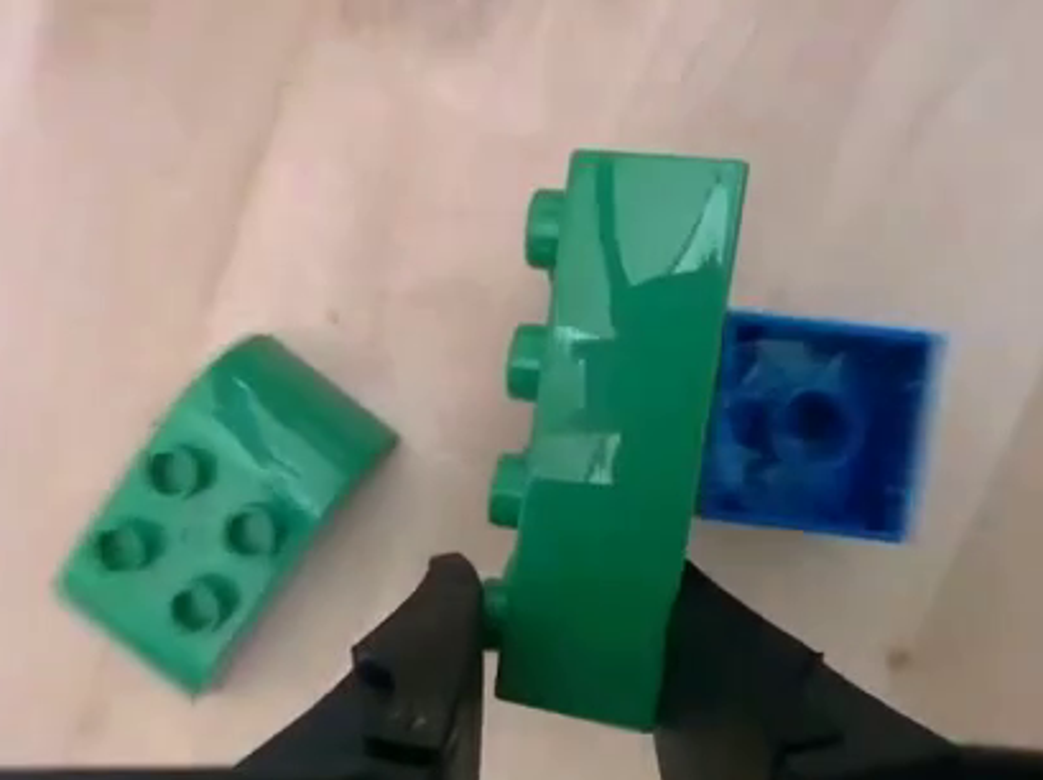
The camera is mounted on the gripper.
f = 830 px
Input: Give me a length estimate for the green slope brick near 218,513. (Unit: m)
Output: 0.056
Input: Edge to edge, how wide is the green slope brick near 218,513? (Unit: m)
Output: 0.030
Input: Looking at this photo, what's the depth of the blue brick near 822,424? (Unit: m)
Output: 0.120
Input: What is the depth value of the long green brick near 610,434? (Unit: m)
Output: 0.089
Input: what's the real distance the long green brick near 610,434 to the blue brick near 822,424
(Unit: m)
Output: 0.048
